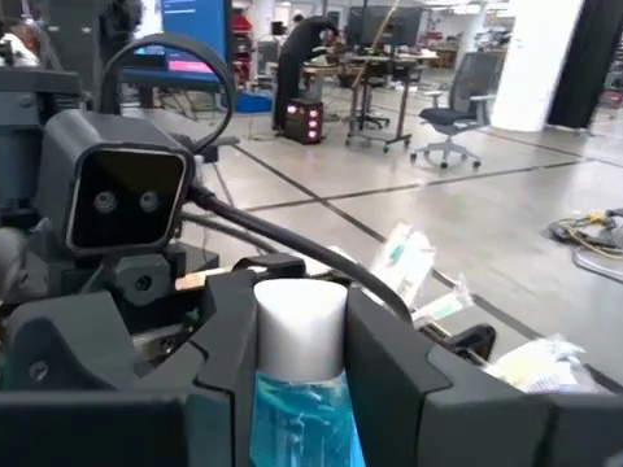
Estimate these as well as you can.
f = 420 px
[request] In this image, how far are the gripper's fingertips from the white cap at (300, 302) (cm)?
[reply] 2.0
